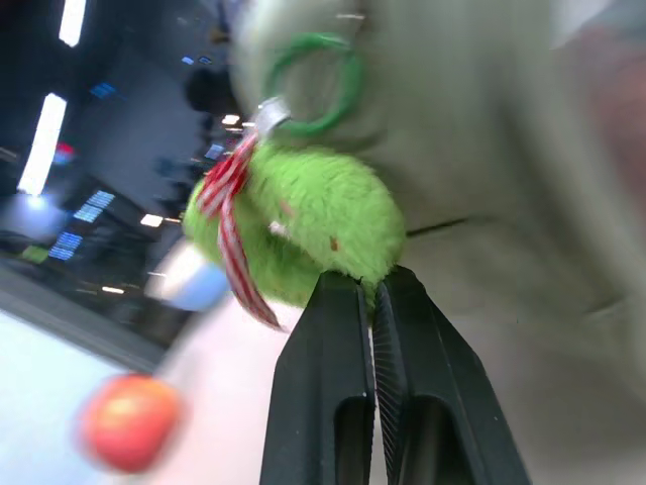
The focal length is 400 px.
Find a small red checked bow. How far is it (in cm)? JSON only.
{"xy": [225, 181], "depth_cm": 11.9}
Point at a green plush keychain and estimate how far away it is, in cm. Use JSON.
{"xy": [337, 216], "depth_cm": 8.6}
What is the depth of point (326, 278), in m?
0.084
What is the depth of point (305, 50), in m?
0.094
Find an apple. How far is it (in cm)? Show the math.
Location: (128, 421)
Endpoints: (93, 398), (165, 442)
Span in the image = sqrt((165 - 93)**2 + (442 - 398)**2) = 84 px
Physical span ~ 8.0 cm
Depth = focal length * physical span / span in the image = 400 * 8.0 / 84 = 38.1 cm
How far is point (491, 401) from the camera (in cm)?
6.1
